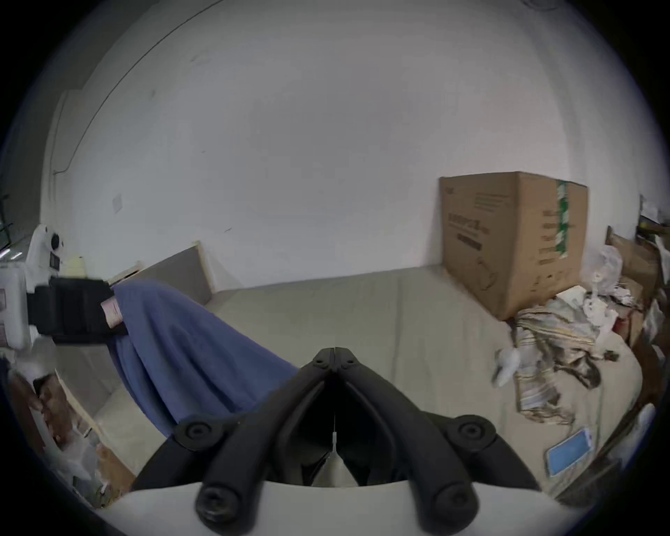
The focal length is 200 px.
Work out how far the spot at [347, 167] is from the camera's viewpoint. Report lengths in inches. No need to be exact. 37 in
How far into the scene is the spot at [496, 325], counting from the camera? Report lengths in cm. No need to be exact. 51 cm
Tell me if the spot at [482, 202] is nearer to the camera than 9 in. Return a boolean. False
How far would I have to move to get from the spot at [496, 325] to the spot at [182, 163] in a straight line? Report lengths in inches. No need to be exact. 73 in
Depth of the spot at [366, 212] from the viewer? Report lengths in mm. 1015 mm
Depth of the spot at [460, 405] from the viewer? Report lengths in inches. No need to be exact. 12 in
